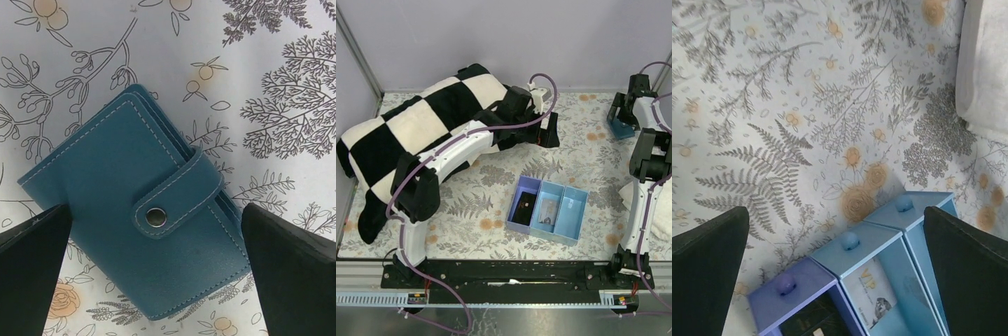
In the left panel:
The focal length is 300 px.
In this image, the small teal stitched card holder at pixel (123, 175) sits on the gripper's left.
